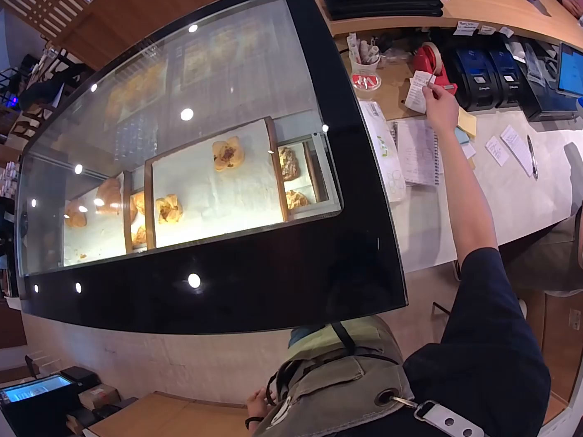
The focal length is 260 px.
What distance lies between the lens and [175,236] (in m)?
0.556

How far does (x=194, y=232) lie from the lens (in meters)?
0.545

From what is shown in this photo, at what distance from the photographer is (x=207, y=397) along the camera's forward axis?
147.2 centimetres

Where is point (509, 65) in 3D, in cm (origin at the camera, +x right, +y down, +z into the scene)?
(64.6, -45.2, 43.3)

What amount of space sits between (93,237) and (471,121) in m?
1.166

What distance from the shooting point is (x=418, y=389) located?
0.634 ft

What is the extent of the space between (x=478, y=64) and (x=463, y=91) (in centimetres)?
10.6

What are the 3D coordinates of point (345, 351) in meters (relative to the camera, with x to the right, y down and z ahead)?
(0.107, 0.270, 0.459)

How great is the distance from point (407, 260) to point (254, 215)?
0.361 meters

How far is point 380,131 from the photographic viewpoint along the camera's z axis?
1.574 feet

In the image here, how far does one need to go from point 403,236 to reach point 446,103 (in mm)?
321

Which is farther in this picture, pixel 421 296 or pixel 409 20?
pixel 421 296

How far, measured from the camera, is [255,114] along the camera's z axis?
1653mm

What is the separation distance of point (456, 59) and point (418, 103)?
199 millimetres

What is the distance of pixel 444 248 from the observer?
0.527 meters

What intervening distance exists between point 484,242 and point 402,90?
46.5cm

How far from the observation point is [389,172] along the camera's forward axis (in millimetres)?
465

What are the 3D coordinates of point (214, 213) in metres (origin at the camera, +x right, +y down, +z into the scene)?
(-0.171, -0.011, 0.546)

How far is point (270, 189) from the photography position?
531mm
